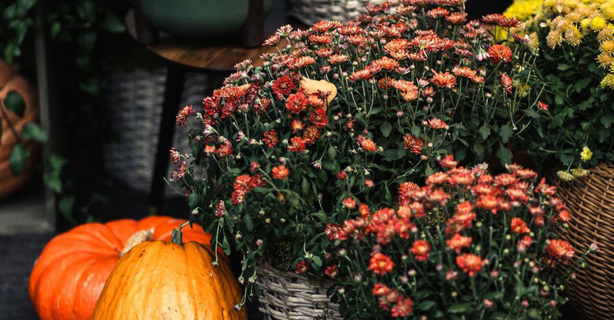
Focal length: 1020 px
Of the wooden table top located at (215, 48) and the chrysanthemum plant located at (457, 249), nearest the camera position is the chrysanthemum plant.
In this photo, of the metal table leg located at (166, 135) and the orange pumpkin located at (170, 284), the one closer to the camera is the orange pumpkin.
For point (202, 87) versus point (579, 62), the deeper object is point (202, 87).
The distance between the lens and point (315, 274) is 1.41 meters.
